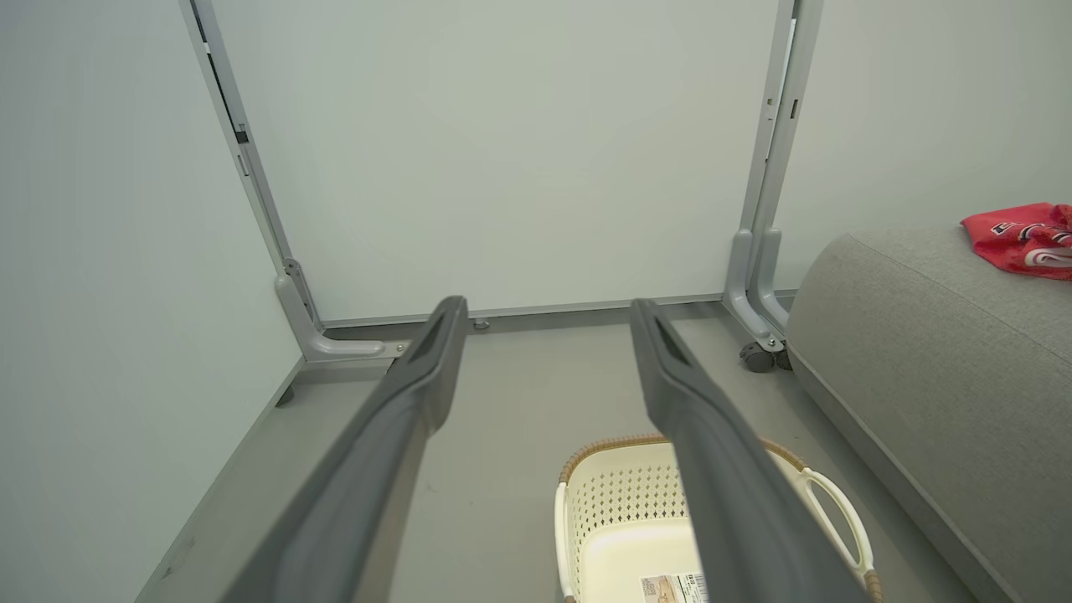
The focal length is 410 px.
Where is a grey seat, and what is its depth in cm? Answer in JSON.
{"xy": [932, 333], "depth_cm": 45.9}
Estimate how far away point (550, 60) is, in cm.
70.1
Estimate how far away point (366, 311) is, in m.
0.912
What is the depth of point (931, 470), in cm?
45.2
